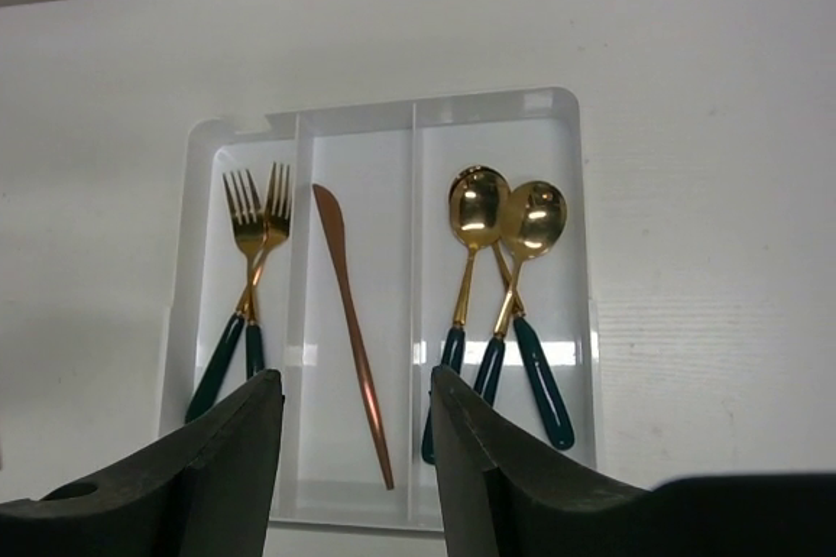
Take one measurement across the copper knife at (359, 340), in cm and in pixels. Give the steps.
Physical span ≈ 20.5 cm
Edge pixels: (323, 187), (394, 484)
Span in the image = √((394 − 323)² + (484 − 187)²) = 305 px
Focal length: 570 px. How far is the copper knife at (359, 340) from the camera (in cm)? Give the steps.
Distance = focal length × physical span / span in the image = 570 × 20.5 / 305 = 38.3 cm
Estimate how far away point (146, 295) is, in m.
0.424
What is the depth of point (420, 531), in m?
0.351
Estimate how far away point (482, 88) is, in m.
0.397
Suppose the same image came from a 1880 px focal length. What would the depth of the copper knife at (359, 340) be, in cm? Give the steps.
Distance = focal length × physical span / span in the image = 1880 × 20.5 / 305 = 126.4 cm
